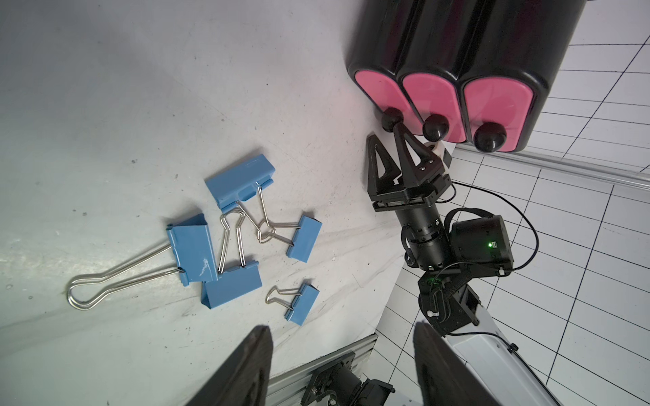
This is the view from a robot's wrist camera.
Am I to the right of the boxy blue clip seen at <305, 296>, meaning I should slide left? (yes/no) yes
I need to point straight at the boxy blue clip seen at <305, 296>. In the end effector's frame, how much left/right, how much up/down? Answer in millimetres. You'd move 41 mm to the left and 176 mm down.
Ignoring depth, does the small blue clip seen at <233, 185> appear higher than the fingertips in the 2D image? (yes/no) Yes.
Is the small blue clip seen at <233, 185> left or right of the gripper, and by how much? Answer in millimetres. About 82 mm to the left.
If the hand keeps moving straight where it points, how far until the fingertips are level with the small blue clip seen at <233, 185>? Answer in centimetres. Approximately 11.0 cm.
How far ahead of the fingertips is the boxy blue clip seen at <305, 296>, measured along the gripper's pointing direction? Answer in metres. Close to 0.177 m.
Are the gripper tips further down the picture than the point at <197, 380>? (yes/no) No.
